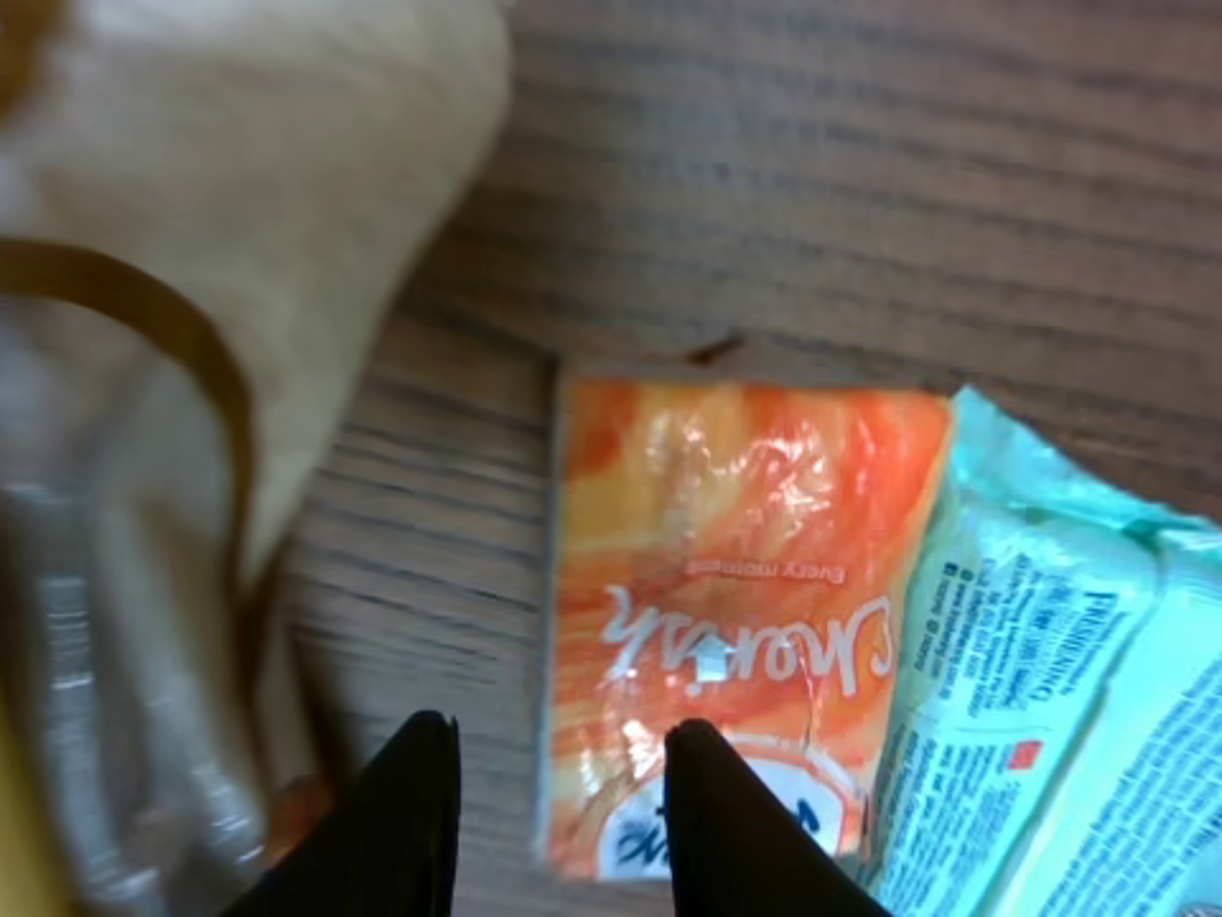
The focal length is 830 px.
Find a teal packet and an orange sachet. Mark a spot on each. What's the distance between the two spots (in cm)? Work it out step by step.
Teal packet: at (1141, 689), depth ≈ 11.7 cm
Orange sachet: at (744, 612), depth ≈ 11.6 cm
Gap in the image plane ≈ 5.8 cm
Depth gap = 11.7 - 11.6 = 0.1 cm
Distance = √(gap in the image plane² + depth gap²) = √(5.8² + 0.1²) = 5.8 cm
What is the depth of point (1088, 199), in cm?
12.5
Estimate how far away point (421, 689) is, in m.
0.14
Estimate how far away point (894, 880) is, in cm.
12.7
